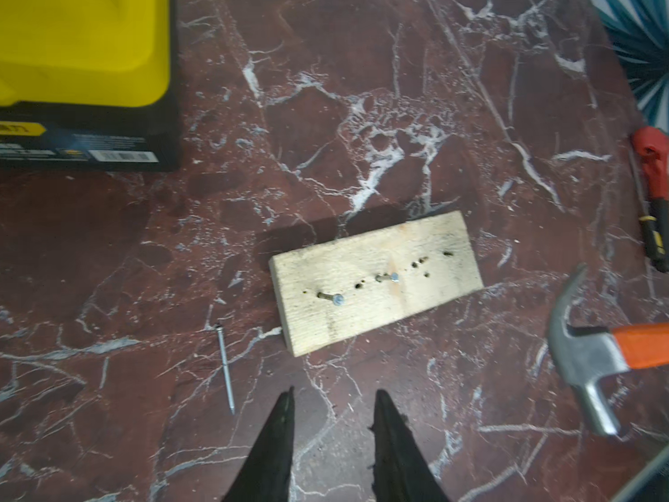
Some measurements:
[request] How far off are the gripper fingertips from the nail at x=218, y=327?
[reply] Roughly 19.9 cm
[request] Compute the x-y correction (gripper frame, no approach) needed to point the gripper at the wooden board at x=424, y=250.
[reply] 9.0 cm right, 6.1 cm down
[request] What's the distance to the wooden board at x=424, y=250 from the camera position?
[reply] Roughly 29.6 cm
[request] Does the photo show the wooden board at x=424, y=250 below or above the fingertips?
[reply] Above
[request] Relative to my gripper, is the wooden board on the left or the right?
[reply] Right
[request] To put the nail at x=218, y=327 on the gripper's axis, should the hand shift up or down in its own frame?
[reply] Down
